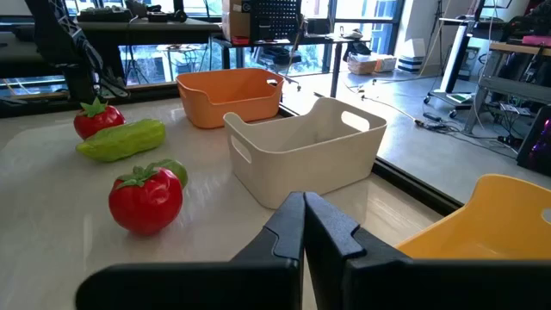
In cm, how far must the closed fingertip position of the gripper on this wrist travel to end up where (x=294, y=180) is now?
20.8

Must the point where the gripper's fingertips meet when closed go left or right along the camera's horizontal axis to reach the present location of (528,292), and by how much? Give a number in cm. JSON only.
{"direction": "right", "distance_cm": 2.1}

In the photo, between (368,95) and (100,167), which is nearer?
(100,167)

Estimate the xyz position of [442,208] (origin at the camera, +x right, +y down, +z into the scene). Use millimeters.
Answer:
(194, 63, 332)

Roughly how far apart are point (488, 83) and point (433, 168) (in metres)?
1.184

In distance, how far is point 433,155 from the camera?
234.4cm

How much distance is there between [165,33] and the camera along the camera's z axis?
0.999 meters

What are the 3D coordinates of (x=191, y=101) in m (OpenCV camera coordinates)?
(-0.161, -0.100, 0.503)

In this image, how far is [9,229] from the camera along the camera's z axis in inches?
11.39

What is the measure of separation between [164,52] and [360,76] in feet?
10.417

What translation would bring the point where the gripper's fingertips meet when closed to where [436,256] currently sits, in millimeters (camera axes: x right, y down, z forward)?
(137, 76, 153)

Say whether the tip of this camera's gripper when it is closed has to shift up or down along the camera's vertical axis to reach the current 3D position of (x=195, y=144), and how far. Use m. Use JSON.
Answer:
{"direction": "up", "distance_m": 0.039}

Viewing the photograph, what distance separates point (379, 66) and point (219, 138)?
17.183ft

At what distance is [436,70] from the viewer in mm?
5206

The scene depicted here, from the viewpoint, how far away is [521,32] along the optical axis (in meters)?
2.399

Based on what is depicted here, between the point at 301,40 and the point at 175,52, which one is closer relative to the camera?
the point at 301,40

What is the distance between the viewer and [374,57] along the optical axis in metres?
5.063

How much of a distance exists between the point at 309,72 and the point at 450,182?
3.153 meters

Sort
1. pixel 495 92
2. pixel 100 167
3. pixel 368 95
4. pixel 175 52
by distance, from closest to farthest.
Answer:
pixel 100 167 → pixel 495 92 → pixel 175 52 → pixel 368 95

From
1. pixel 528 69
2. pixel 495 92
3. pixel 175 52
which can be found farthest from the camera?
pixel 175 52

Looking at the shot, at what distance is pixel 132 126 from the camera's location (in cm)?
42.7

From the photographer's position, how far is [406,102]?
3621 mm

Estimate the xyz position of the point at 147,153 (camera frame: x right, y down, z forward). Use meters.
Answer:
(-0.212, -0.004, 0.443)

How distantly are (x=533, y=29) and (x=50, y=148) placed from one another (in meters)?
3.321

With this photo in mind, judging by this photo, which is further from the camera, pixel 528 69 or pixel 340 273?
pixel 528 69

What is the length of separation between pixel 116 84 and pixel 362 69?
15.967 ft

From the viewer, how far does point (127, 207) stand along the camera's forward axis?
0.257 meters
